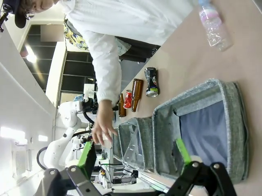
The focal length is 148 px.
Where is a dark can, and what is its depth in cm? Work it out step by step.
Position in the image: (152, 82)
Edges: (151, 67), (153, 97)
Span in pixels = √((153 − 151)² + (97 − 67)²) = 30 px
True span ≈ 13.1 cm
Distance = focal length × true span ÷ span in pixels = 148 × 13.1 ÷ 30 = 64.6 cm
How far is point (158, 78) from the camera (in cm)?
64.3
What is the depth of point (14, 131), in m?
2.178
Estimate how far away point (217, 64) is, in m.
0.331
